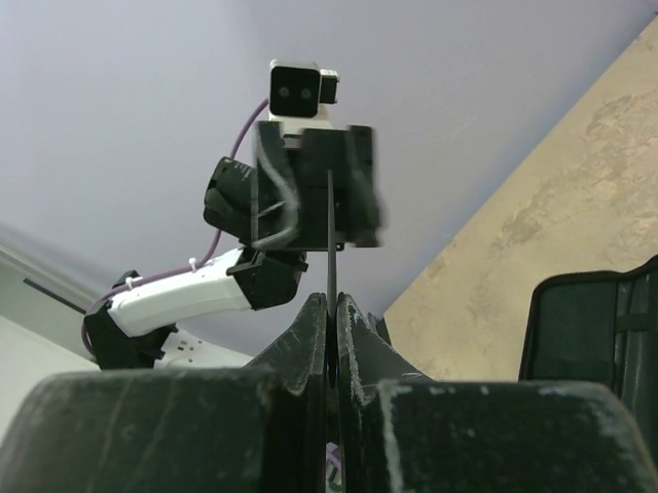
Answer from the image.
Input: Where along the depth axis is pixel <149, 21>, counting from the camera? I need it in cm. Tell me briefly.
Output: Seen from the camera, pixel <149, 21> lies at a depth of 63.1 cm.
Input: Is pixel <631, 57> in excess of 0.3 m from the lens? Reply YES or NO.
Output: YES
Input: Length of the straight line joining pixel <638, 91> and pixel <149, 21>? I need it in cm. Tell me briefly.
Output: In the real scene, pixel <638, 91> and pixel <149, 21> are separated by 74.2 cm, point to point.
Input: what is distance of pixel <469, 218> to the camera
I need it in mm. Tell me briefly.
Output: Pixel <469, 218> is at a depth of 789 mm.
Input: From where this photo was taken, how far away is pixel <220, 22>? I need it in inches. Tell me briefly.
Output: The distance between the lens and pixel <220, 22> is 25.0 in.
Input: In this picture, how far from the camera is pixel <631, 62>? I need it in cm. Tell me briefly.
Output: From where the picture was taken, pixel <631, 62> is about 62.4 cm away.
